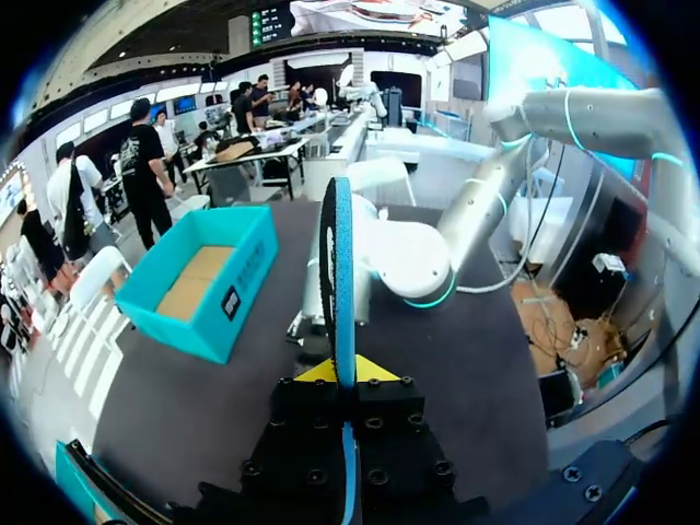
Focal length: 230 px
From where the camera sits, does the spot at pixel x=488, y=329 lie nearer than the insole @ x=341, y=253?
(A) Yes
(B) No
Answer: B
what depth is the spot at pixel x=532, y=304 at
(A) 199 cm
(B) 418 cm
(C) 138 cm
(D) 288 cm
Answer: C
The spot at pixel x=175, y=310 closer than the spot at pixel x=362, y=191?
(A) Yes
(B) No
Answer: A
